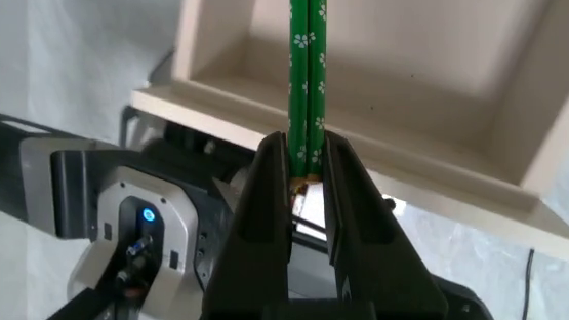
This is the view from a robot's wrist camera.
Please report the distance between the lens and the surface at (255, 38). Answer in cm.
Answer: 45.0 cm
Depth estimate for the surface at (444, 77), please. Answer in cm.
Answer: 40.5 cm
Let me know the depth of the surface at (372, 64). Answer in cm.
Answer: 42.3 cm
